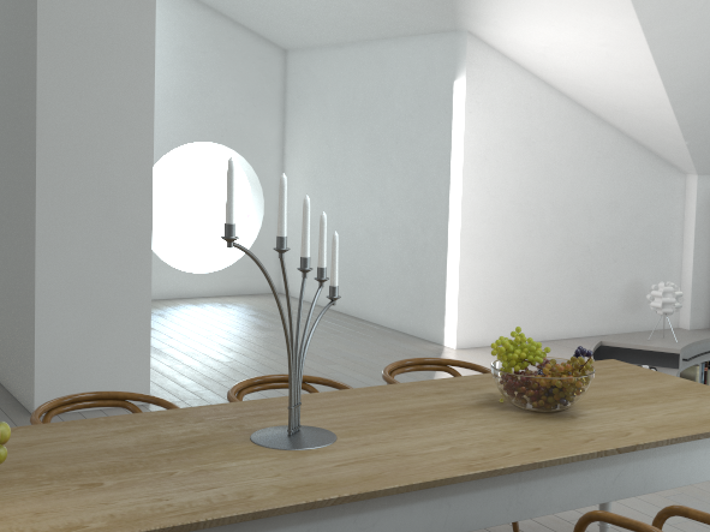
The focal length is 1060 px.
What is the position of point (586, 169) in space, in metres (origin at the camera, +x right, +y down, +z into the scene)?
(2.05, -0.85, 9.29)

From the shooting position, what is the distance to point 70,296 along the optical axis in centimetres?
653

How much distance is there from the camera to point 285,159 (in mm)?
11480

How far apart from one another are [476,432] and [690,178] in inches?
282

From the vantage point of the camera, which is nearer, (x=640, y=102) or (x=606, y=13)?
(x=606, y=13)

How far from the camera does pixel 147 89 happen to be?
21.7ft

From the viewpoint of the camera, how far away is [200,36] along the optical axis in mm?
10898

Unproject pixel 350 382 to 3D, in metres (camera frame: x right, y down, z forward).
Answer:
(-0.03, 0.82, 7.55)

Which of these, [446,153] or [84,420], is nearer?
[84,420]

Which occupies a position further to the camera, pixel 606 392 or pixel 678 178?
pixel 678 178

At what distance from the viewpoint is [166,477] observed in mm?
2924

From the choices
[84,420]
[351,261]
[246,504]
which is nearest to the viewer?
[246,504]

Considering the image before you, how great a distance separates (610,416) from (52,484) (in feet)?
6.04

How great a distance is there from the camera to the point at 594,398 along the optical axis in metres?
3.89

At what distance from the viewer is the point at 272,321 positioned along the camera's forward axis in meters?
9.92

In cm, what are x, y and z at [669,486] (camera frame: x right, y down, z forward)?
(103, 72, 346)

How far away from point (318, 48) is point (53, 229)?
16.2ft

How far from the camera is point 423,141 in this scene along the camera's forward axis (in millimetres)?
9113

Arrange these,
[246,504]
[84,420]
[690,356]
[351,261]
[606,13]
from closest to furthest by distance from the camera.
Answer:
[246,504] < [84,420] < [606,13] < [690,356] < [351,261]

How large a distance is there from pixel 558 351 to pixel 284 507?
251 inches

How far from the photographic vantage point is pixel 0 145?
717 centimetres

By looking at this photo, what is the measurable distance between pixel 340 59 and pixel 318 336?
2862 mm

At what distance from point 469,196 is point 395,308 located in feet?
4.72
